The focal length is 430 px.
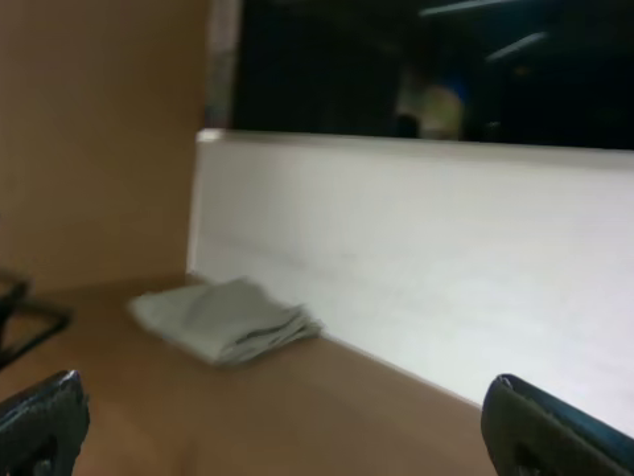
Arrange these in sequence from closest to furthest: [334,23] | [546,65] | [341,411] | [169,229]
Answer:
[341,411]
[546,65]
[334,23]
[169,229]

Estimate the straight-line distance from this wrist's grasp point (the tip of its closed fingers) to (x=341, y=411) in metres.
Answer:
0.551

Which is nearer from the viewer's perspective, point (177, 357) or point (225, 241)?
point (177, 357)

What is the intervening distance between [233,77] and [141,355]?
28.74 inches

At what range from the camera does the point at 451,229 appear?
0.686 meters

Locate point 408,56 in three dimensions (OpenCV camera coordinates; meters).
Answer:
(0.189, -0.377, 0.901)

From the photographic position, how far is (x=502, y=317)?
0.641m

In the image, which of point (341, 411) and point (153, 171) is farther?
point (153, 171)

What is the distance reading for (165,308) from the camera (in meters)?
0.804

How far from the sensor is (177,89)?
1038 mm

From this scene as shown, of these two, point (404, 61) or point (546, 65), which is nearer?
point (546, 65)

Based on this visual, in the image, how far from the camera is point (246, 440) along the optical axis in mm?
510

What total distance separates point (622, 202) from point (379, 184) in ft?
1.140

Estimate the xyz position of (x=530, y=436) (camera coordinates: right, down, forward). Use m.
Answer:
(0.039, 0.037, 0.082)

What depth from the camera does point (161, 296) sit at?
0.835 metres

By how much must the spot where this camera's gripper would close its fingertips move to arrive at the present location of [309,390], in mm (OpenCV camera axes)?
(-5, 195, 552)

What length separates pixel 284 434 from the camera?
1.750 ft

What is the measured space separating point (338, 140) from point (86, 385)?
1.938 ft

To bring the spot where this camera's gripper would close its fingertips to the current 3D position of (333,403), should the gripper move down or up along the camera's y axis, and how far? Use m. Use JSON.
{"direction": "down", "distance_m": 0.204}

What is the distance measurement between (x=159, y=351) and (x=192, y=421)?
0.203 metres

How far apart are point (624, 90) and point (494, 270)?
349mm

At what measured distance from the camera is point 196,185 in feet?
3.715

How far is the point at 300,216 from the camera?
0.898 m

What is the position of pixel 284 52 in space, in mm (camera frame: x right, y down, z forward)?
(-80, -454, 1040)

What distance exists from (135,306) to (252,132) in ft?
1.554

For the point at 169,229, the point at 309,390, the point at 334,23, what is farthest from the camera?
the point at 169,229

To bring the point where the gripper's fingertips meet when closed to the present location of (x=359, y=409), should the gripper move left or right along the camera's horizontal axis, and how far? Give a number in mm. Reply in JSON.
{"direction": "right", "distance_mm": 68}
